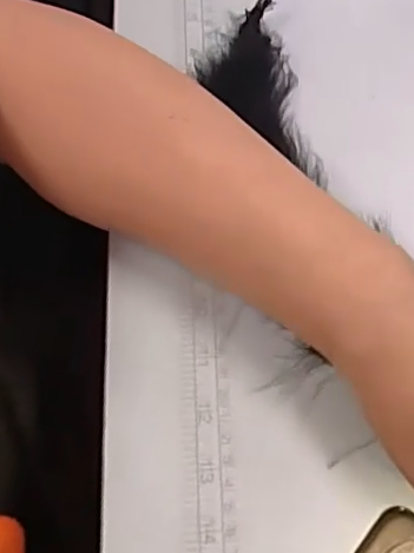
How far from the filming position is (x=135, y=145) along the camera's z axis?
0.300m

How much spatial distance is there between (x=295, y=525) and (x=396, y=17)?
29.4 centimetres

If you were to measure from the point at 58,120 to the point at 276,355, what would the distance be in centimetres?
15.1

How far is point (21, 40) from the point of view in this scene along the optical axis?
0.312 metres

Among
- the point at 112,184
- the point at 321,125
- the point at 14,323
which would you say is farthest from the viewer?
the point at 14,323

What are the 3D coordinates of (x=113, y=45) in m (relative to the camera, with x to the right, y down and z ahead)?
(-0.046, -0.115, 0.326)

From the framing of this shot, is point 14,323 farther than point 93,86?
Yes

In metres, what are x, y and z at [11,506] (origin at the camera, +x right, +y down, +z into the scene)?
(-0.128, 0.149, 0.485)

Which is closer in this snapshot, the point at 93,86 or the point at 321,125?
the point at 93,86

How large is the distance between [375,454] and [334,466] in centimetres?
2.0

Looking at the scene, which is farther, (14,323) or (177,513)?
(14,323)

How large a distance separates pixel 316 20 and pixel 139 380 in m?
0.239

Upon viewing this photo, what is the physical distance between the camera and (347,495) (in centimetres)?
31.5

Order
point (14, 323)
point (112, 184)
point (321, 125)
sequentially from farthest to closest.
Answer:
point (14, 323) > point (321, 125) > point (112, 184)

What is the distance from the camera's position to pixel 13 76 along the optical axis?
304 mm

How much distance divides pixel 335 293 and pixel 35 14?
20.2 centimetres

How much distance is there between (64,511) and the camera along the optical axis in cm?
48.8

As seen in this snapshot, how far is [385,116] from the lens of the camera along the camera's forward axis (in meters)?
0.381

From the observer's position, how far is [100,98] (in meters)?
0.304

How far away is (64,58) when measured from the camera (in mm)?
309

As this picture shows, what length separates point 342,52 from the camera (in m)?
0.390

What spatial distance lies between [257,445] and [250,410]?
0.051 ft

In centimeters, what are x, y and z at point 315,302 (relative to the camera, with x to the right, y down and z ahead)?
(4.5, 1.0, 27.4)
